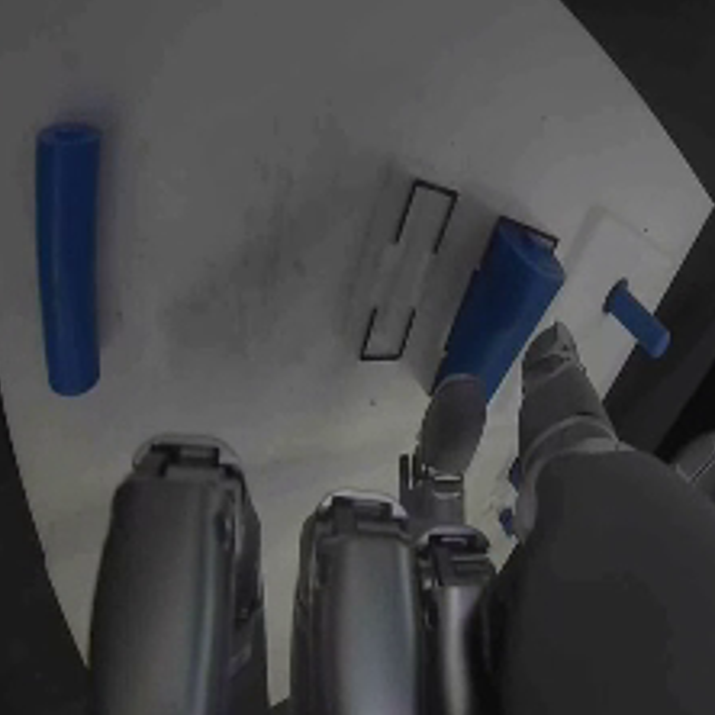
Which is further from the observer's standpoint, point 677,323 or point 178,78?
point 677,323

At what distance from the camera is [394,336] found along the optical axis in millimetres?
165

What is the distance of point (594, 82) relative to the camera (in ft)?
0.514

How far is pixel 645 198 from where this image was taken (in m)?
0.214

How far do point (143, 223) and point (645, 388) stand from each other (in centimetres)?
45.9

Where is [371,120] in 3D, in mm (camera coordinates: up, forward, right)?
(58, 131, 2)

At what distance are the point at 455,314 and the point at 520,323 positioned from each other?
0.086 feet

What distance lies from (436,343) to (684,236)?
23.8cm

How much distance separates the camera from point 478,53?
0.435 ft

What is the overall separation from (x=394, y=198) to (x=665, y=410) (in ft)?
1.806

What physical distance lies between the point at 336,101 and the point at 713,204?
31.6cm

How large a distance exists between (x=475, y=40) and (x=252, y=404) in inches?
4.94

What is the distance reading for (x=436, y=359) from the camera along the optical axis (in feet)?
0.583

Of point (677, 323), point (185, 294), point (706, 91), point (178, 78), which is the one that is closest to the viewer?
point (178, 78)

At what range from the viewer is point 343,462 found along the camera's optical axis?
0.664ft

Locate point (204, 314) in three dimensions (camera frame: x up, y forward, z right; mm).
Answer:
(12, 136, -48)

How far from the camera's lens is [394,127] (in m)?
0.135

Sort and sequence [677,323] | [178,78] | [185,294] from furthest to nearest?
[677,323], [185,294], [178,78]

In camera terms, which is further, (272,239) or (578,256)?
(578,256)

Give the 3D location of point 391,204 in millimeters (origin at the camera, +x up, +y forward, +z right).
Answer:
(42, 149, 10)

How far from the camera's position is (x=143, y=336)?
128mm

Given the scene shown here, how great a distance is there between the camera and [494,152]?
15.6 cm

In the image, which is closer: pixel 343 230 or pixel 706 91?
pixel 343 230
